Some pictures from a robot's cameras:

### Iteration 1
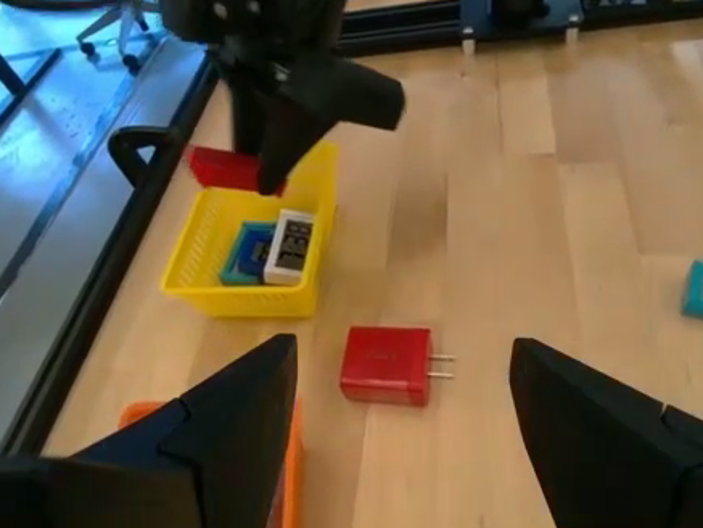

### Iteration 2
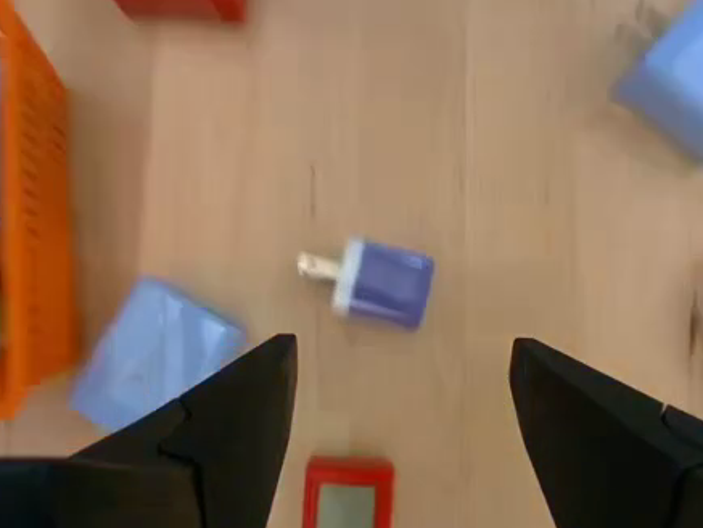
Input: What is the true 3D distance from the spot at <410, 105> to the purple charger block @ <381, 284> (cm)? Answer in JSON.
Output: {"answer_cm": 8.9}
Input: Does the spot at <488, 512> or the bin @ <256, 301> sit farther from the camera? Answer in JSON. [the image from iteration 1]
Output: {"answer": "bin @ <256, 301>"}
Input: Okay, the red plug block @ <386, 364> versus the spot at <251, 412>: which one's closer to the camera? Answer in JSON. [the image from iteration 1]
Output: {"answer": "spot at <251, 412>"}
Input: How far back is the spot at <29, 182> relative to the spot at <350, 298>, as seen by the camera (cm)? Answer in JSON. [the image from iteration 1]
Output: {"answer_cm": 172.7}
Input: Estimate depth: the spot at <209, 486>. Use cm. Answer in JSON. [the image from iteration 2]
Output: {"answer_cm": 6.2}
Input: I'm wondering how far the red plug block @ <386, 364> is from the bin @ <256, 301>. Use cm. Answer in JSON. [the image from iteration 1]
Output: {"answer_cm": 10.9}
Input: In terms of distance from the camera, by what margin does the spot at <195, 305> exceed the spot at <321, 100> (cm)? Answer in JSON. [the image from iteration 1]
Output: {"answer_cm": 12.6}
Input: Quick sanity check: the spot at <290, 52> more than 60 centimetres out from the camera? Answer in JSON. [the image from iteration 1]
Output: {"answer": false}
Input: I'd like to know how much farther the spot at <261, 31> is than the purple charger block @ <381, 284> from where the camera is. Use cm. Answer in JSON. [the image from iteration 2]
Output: {"answer_cm": 4.4}
